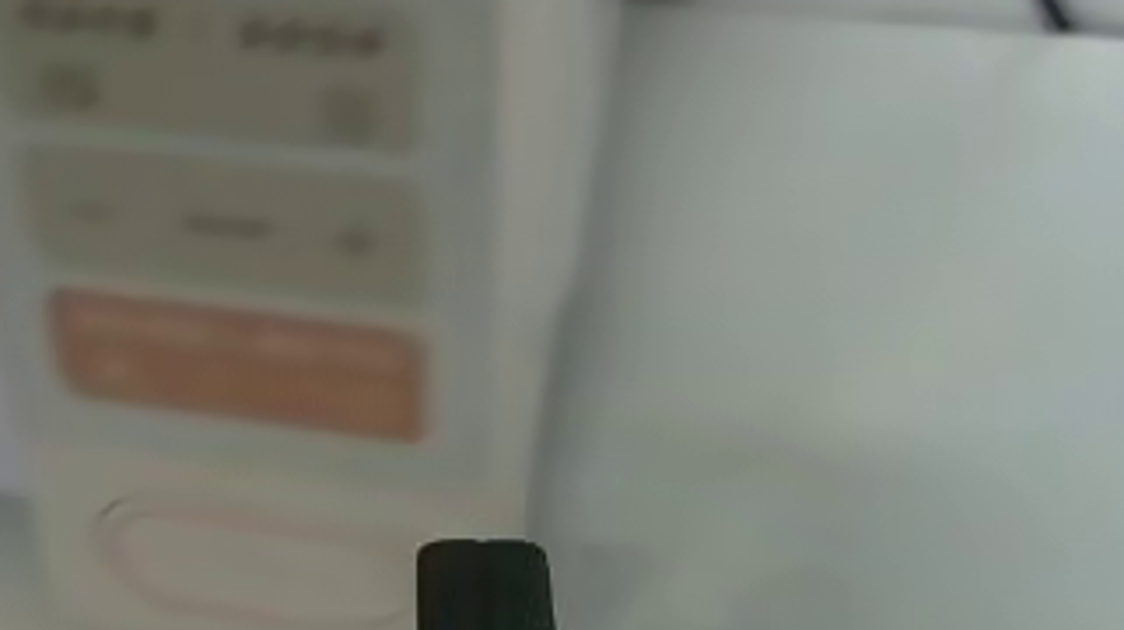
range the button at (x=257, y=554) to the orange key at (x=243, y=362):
1.7 inches
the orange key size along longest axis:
2.3 inches
